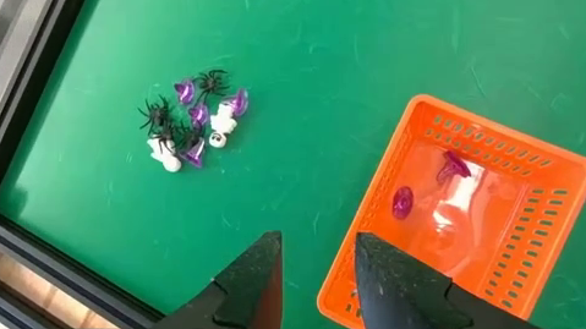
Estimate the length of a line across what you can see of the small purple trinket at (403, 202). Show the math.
True size ≈ 2.4 cm
Opposite edges: (403, 186), (403, 218)
Apparent size = 218 - 186 = 32 px
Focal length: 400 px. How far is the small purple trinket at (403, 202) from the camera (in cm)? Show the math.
Distance = focal length · true size / apparent size = 400 · 2.4 / 32 = 30.0 cm
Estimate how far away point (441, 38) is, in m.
0.302
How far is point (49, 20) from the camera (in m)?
0.359
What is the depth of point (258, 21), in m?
0.334
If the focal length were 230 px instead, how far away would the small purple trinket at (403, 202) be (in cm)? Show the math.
Distance = focal length · true size / apparent size = 230 · 2.4 / 32 = 17.2 cm
